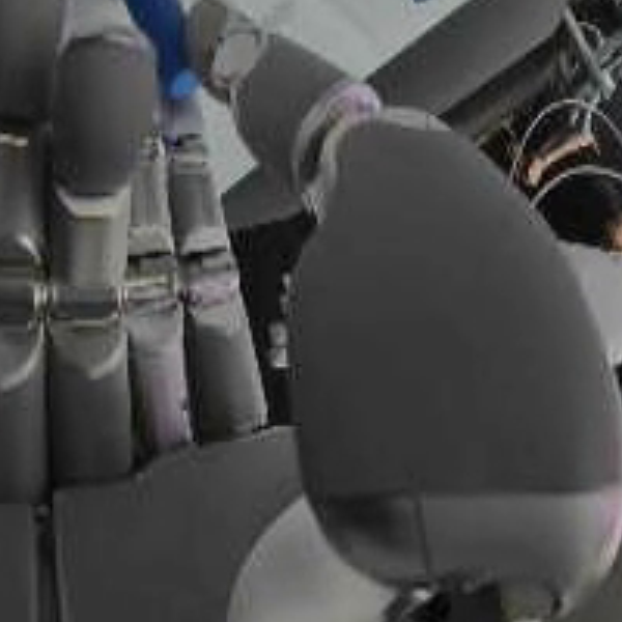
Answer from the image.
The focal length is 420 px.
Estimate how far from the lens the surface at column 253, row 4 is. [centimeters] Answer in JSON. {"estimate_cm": 16.9}
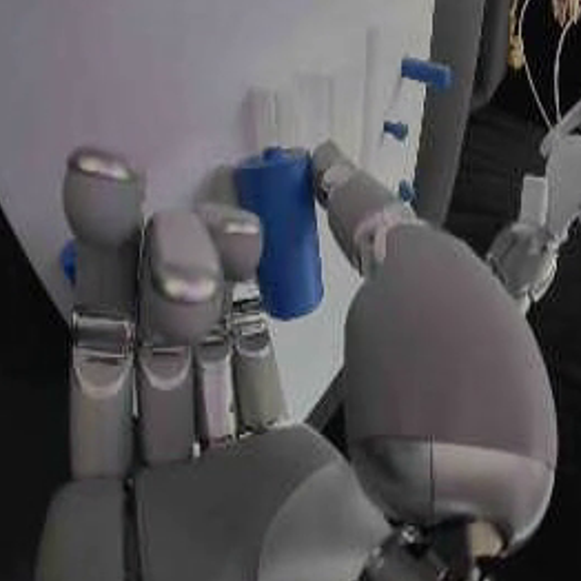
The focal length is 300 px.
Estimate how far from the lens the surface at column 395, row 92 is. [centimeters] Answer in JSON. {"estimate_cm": 23.0}
